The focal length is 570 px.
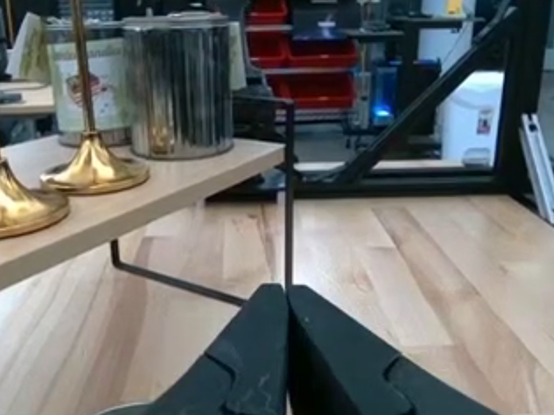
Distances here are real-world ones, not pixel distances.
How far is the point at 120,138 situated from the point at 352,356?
0.388 meters

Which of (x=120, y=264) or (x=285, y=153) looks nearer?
(x=285, y=153)

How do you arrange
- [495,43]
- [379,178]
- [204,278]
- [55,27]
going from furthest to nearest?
[379,178] > [495,43] > [204,278] > [55,27]

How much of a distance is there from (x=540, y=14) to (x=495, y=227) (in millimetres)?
262

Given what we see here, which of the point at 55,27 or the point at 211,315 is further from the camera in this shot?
the point at 211,315

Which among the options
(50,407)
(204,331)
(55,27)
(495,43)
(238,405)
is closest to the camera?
(238,405)

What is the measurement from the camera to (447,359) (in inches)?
16.69

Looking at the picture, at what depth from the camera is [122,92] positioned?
42.2 centimetres

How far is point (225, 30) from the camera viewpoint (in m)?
0.388

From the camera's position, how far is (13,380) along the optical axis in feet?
1.273

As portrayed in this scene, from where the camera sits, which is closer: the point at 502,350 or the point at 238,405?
the point at 238,405

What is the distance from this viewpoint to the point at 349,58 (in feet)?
12.000

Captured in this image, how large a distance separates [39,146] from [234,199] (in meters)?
0.346

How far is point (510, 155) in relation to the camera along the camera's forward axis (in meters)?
0.771

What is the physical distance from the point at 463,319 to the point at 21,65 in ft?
1.347

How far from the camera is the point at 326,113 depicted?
376.1 centimetres

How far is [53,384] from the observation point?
1.261ft

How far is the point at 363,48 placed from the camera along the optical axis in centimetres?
366.3

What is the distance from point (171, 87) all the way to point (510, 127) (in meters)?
0.531

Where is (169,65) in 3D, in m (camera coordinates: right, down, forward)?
(-0.071, -0.093, 0.373)

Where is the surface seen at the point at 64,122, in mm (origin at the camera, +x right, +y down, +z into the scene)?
(-165, -66, 430)

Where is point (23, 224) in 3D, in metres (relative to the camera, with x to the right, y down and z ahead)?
(-0.121, 0.008, 0.263)

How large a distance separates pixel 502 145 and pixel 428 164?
0.113 metres
